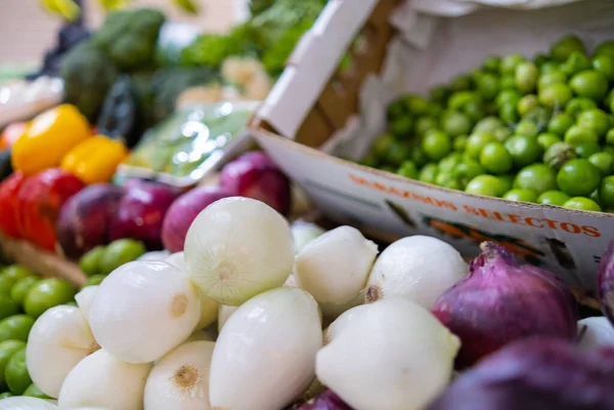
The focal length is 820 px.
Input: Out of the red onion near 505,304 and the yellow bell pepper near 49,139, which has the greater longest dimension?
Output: Going with the yellow bell pepper.
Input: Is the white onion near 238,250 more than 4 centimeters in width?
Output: Yes
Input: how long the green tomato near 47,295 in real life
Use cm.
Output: It's about 4.5 centimeters long.
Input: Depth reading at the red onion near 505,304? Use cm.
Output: 44.8 centimeters.
